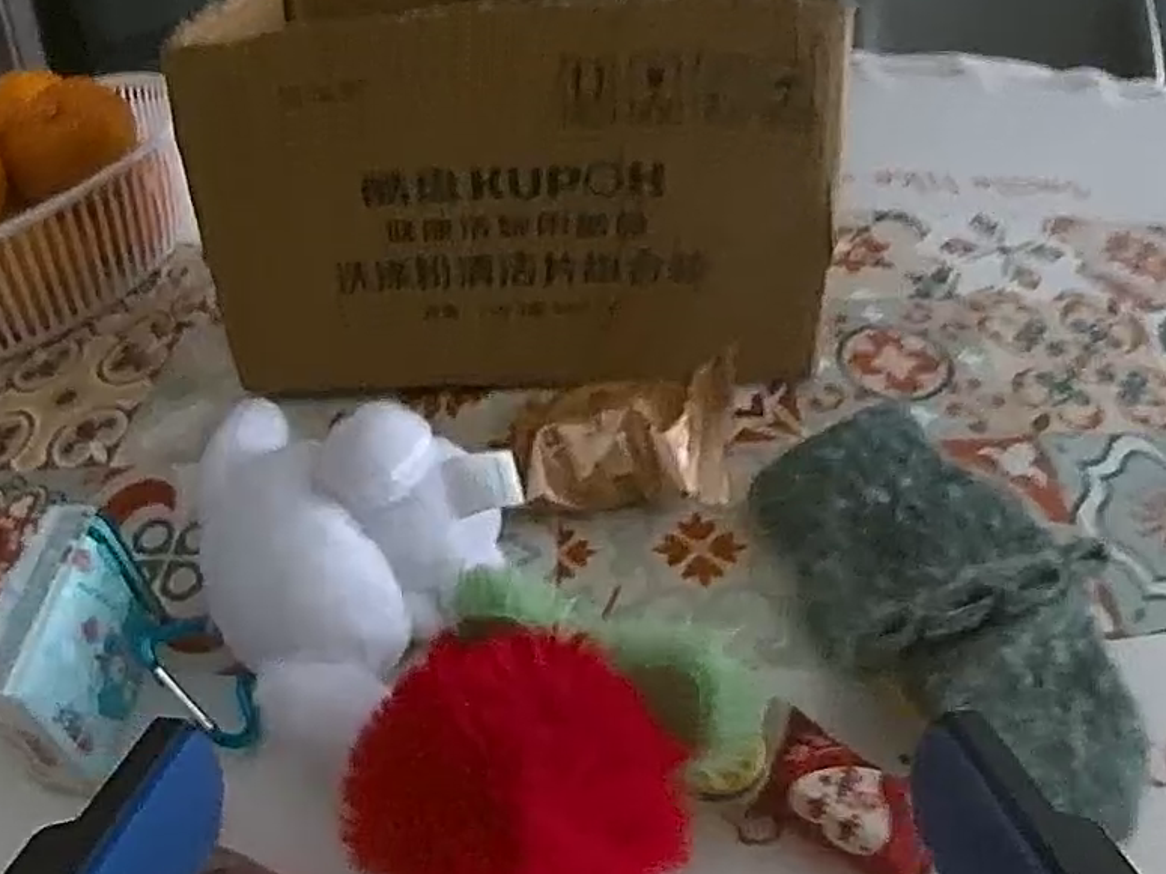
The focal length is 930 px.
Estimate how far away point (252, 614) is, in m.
0.24
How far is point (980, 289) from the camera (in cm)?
41.0
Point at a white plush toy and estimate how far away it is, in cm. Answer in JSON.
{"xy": [336, 546], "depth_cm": 24.2}
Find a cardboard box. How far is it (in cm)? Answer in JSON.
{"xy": [512, 160], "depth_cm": 29.5}
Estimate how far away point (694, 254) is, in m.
0.32
